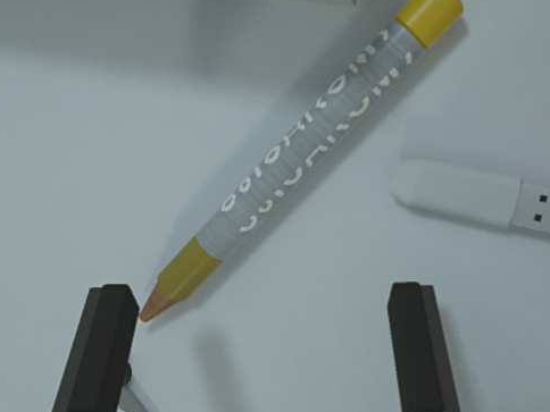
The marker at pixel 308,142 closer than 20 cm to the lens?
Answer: yes
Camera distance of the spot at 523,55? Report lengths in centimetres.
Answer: The spot at 523,55 appears at a camera distance of 13.8 cm.
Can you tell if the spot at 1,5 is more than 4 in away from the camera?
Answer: yes
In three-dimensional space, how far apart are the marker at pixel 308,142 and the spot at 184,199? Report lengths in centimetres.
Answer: Taking depth into account, the marker at pixel 308,142 and the spot at 184,199 are 5.3 cm apart.
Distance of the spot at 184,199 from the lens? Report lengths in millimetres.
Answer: The spot at 184,199 is at a depth of 176 mm.
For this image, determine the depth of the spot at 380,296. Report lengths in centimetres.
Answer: The spot at 380,296 appears at a camera distance of 15.6 cm.
